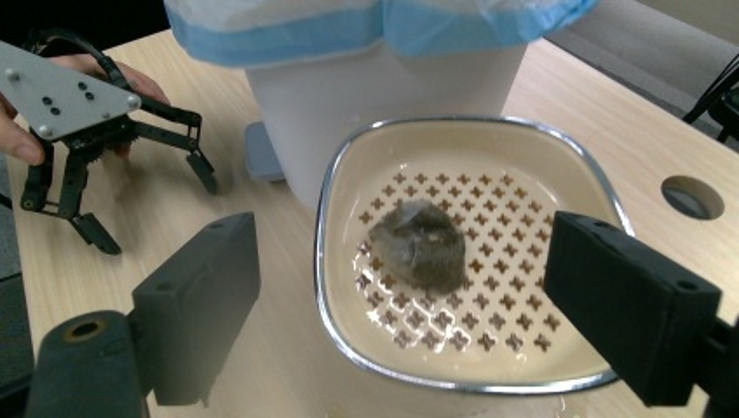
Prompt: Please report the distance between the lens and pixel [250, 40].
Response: 17.5 cm.

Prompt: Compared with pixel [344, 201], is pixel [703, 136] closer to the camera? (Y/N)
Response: N.

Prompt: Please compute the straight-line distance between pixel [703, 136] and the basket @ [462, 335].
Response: 38.7 cm.

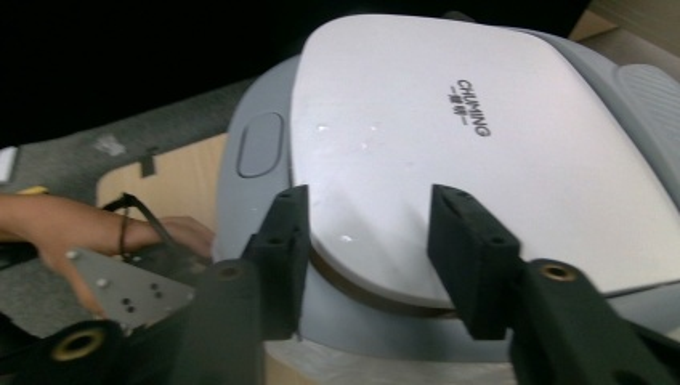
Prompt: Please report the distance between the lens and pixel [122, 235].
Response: 29.5 cm.

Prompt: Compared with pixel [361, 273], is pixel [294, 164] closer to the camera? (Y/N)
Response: N.

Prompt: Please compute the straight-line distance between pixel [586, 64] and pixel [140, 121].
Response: 175.3 cm.

